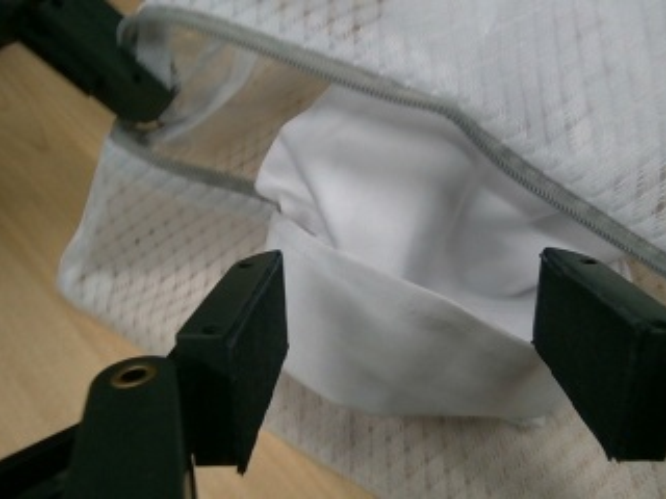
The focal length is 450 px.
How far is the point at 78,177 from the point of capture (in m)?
0.231

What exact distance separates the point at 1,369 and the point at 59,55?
124 millimetres

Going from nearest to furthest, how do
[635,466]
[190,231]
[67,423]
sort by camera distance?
[635,466], [67,423], [190,231]

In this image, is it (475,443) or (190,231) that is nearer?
(475,443)

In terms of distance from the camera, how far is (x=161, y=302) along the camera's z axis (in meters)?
0.190

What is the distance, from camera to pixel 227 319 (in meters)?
0.070

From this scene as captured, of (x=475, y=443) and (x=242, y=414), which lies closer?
(x=242, y=414)

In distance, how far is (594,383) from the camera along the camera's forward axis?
0.069 m

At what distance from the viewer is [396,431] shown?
147 millimetres

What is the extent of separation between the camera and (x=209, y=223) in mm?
199

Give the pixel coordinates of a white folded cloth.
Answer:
(390, 281)

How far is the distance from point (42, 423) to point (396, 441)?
0.130 meters

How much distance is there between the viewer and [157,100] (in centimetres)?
16.4

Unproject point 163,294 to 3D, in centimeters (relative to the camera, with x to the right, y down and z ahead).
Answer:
(-6.9, 1.8, 19.1)

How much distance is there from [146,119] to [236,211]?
4.9 centimetres

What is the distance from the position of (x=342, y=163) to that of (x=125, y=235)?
0.373 feet

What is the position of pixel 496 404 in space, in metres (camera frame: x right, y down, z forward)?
(0.051, 0.048, 0.136)

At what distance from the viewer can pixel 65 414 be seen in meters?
0.175
